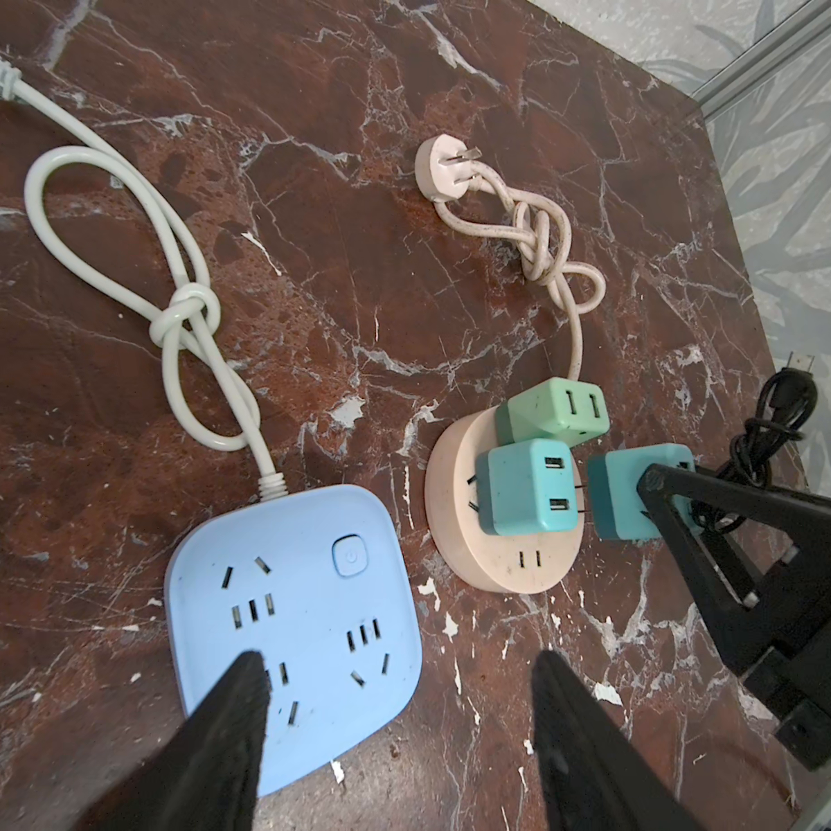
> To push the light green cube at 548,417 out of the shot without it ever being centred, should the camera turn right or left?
left
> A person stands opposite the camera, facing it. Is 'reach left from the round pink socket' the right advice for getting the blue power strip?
no
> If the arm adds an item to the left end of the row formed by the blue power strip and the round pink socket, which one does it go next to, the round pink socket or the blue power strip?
the blue power strip
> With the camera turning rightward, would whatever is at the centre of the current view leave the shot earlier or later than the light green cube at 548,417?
earlier
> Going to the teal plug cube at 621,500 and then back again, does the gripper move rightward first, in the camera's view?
yes
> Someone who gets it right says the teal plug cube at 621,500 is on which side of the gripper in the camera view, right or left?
right
